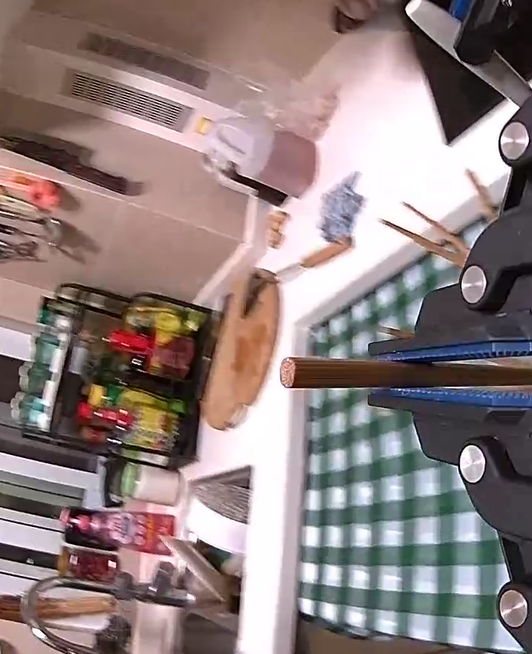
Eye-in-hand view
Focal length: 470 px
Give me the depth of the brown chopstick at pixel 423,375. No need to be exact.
~111 millimetres.

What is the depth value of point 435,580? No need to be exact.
~432 millimetres.

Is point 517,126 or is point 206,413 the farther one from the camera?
Point 206,413.

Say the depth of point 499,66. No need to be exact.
~173 millimetres.

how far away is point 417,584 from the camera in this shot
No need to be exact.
~451 millimetres.

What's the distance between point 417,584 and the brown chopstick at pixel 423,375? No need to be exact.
~460 millimetres.

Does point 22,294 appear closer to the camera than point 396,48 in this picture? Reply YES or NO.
NO.

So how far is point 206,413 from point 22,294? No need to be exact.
~633 millimetres.

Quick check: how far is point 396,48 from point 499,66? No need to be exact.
~716 millimetres.

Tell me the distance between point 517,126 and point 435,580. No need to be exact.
~501 millimetres.

